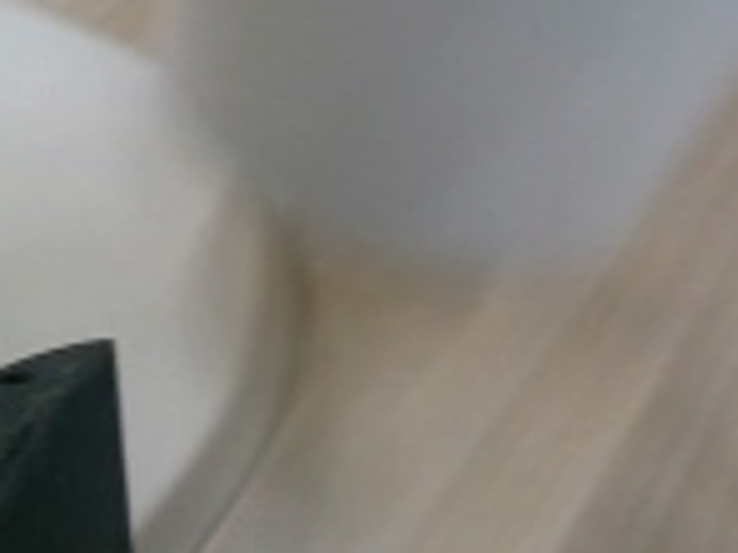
Along the viewing direction, how far away is point x=715, y=346?
Options: 140 mm | 265 mm
140 mm
Find the real distance, not the image one, between point x=341, y=176 and point x=301, y=301. A rough figure will do.
19 mm
distance camera point x=356, y=351
Options: 48 mm | 98 mm | 140 mm | 69 mm
140 mm
i need the depth for point x=341, y=176
Options: 232 mm | 150 mm
150 mm
How far is point x=52, y=132 from where the picture was taken?
Options: 148 mm | 87 mm
148 mm
From this vantage point, how far off is point x=391, y=331?
Options: 80 mm | 142 mm
142 mm
Is the gap between the camera and point x=301, y=301 smaller than 310 mm?
Options: Yes | No
Yes
Depth estimate for point x=436, y=396, please.
Options: 62 mm | 136 mm
136 mm
